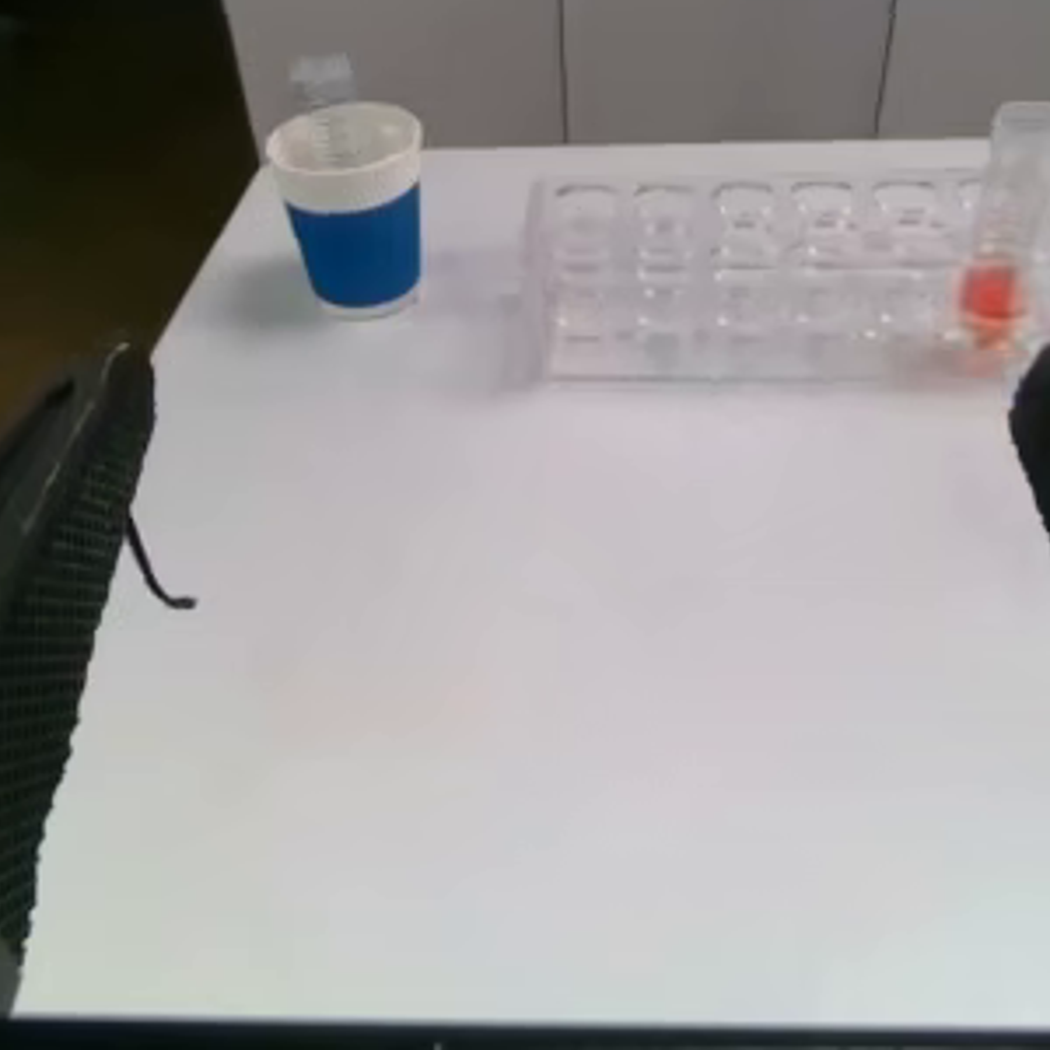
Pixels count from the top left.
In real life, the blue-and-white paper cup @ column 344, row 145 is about 107 mm long.
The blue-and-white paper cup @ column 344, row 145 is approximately 64 mm in width.
